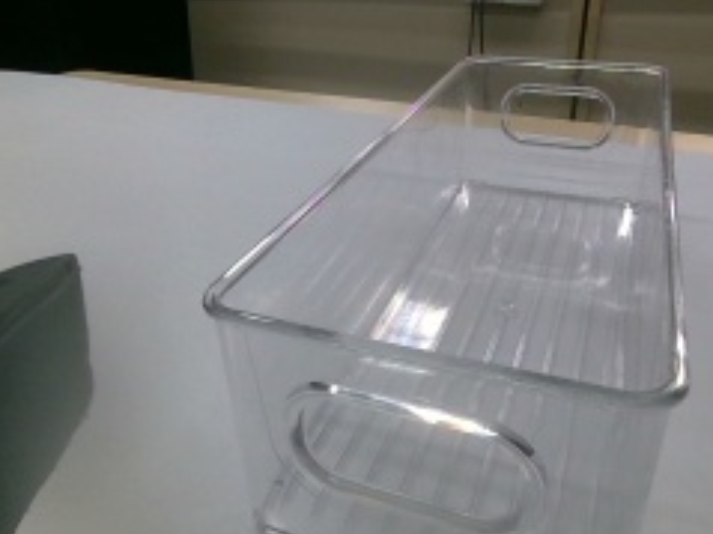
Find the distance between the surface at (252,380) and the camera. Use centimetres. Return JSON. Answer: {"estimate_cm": 15.3}
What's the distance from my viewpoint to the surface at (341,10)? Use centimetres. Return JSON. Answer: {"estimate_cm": 158.0}
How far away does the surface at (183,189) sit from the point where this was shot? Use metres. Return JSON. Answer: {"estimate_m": 0.384}
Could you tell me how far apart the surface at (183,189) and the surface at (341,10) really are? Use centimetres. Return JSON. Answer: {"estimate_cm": 133.7}
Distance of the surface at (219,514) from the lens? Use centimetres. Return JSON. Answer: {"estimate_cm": 18.6}
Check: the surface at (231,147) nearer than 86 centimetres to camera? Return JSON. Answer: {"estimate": true}
